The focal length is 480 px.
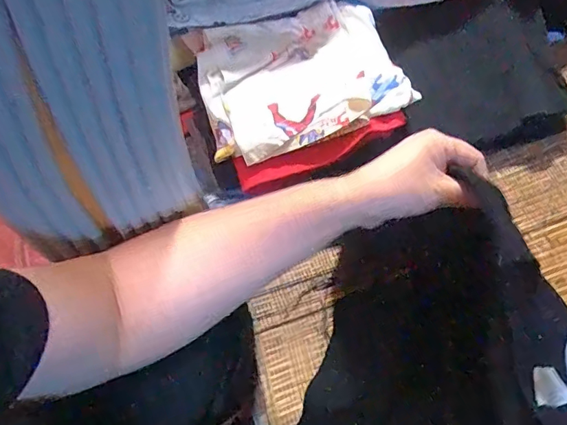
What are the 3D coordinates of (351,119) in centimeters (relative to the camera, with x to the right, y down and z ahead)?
(7.3, -9.8, 49.7)

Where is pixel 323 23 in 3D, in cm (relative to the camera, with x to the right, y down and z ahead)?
(4.8, -22.2, 55.3)

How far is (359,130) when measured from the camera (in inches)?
19.74

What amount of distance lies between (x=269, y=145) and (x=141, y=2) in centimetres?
24.8

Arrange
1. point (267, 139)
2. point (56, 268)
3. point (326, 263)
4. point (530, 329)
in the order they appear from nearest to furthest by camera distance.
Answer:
point (56, 268), point (530, 329), point (267, 139), point (326, 263)

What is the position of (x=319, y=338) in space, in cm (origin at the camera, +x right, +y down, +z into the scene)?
(3.9, 13.6, 51.3)

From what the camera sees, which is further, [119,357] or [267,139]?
[267,139]

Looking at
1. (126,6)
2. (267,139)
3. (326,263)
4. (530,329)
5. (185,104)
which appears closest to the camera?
(126,6)

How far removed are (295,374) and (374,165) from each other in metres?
0.25

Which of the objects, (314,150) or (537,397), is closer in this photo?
(537,397)

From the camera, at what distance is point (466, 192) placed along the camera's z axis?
0.36 meters

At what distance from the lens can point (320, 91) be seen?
1.663 ft

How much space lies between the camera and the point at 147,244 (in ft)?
1.22

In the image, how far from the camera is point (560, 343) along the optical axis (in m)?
0.39

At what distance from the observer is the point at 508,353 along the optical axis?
42.2 centimetres

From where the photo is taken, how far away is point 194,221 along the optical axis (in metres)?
0.37

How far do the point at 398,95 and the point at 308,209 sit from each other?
0.716 feet

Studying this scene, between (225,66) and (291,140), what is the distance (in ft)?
0.36

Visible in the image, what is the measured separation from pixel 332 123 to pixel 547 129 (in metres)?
0.32

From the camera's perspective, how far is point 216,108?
516 millimetres

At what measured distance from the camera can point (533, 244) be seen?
0.56 meters

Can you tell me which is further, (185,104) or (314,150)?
(185,104)

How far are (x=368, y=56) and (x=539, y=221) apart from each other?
29.7cm
